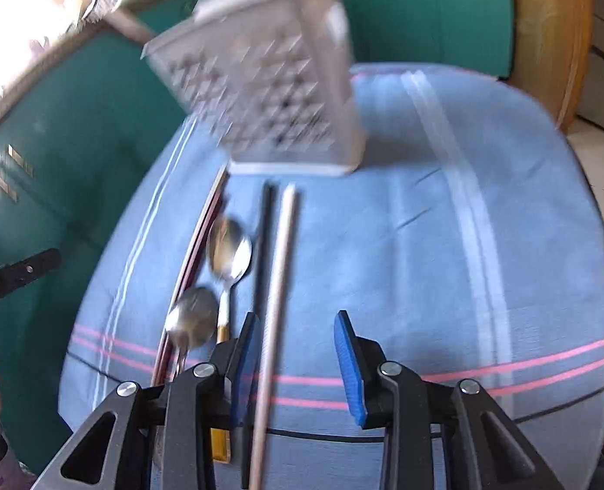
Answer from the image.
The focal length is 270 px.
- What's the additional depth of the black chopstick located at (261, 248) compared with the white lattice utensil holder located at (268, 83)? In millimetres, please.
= 50
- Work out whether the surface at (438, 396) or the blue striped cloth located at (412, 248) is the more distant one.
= blue striped cloth located at (412, 248)
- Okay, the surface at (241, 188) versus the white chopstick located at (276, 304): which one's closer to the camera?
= white chopstick located at (276, 304)
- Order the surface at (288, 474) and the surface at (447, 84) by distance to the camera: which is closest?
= surface at (288, 474)
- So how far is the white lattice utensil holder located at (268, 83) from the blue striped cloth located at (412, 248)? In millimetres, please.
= 150
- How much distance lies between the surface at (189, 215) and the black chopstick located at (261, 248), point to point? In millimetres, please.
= 97
